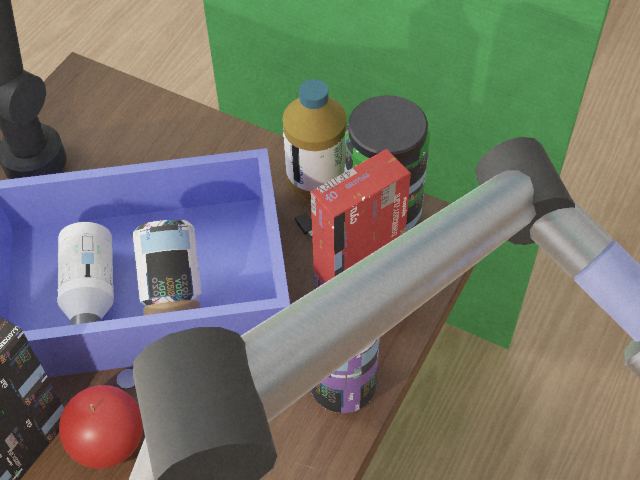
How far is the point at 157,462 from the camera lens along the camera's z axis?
42.4cm

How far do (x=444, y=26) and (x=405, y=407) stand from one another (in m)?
0.761

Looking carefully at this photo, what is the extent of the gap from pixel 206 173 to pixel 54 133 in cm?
20.1

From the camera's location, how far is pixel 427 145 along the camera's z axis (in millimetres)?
978

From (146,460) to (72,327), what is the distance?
483 millimetres

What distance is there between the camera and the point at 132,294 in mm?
1029

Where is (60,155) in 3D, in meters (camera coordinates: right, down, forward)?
(-0.296, -0.096, 1.114)

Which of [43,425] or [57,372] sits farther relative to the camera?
[57,372]

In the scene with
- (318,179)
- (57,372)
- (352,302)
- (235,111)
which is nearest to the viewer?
(352,302)

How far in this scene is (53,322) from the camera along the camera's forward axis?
3.317ft

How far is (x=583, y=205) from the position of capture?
2.047 meters

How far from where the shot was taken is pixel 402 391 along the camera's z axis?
0.964m

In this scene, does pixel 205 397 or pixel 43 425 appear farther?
pixel 43 425

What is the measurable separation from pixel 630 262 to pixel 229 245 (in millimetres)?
480

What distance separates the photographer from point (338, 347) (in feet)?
1.649

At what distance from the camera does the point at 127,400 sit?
0.899 m

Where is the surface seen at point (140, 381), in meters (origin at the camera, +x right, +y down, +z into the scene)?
(-0.082, 0.065, 0.447)

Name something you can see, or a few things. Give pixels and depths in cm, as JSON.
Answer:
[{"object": "bottle", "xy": [85, 272], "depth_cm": 98.0}, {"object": "box", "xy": [358, 214], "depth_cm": 89.8}]
